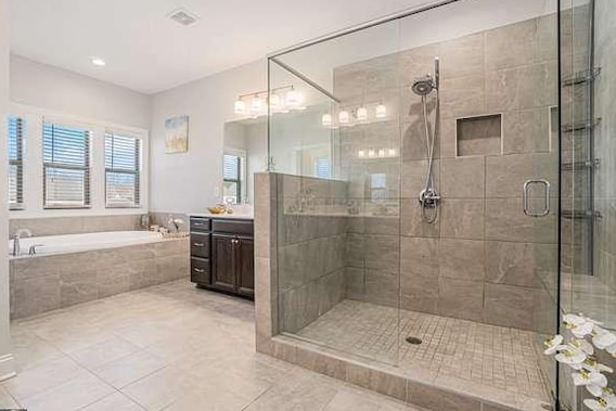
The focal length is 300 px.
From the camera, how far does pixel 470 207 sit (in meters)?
2.54

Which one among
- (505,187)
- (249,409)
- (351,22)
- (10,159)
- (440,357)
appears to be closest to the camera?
(249,409)

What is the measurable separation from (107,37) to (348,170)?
9.31 feet

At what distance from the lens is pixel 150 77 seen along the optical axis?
13.6ft

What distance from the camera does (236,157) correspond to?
3.78 meters

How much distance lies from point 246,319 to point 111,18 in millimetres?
3021

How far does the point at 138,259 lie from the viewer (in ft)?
11.5

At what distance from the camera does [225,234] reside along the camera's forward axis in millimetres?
3249

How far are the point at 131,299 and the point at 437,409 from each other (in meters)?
2.97

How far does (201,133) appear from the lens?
13.8 feet

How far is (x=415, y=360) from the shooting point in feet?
6.20

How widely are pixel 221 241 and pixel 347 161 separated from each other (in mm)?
1590

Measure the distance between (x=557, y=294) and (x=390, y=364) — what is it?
935 mm

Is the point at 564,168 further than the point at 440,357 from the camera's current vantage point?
No

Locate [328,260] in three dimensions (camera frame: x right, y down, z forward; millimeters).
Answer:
(174, 481, 2678)

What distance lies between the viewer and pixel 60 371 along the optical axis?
1880 millimetres

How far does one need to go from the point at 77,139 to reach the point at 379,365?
15.2 feet

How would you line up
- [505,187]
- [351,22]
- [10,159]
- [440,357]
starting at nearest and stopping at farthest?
[440,357] < [505,187] < [351,22] < [10,159]

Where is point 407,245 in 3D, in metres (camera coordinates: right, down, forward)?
(0.90, 0.36, 2.78)

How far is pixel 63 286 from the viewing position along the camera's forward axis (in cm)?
292

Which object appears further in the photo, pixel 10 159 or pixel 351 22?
pixel 10 159

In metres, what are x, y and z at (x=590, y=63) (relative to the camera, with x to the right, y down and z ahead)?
(1.51, -0.76, 1.63)

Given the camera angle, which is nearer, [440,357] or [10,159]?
[440,357]
